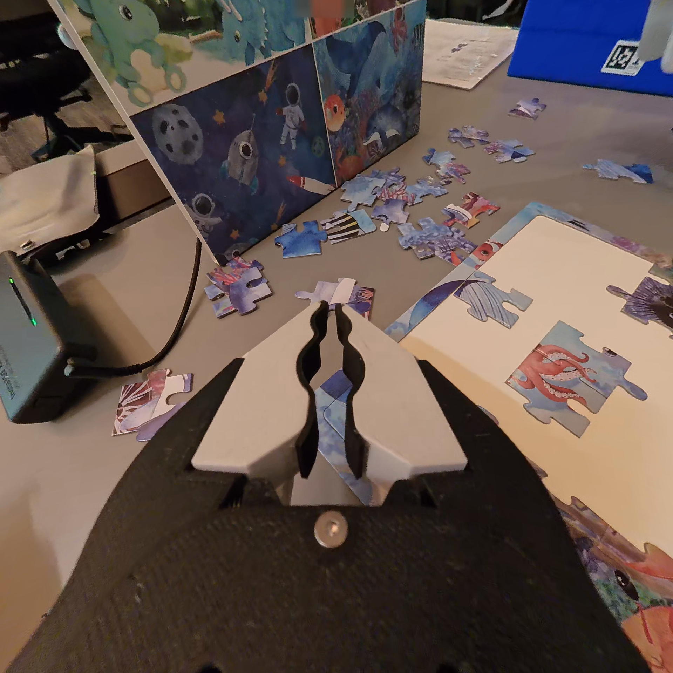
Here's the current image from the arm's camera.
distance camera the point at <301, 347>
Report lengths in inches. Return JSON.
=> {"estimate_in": 4.0}
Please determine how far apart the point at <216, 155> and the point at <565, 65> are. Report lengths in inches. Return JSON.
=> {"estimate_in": 19.9}
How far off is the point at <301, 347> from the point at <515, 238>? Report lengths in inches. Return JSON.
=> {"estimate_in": 9.5}
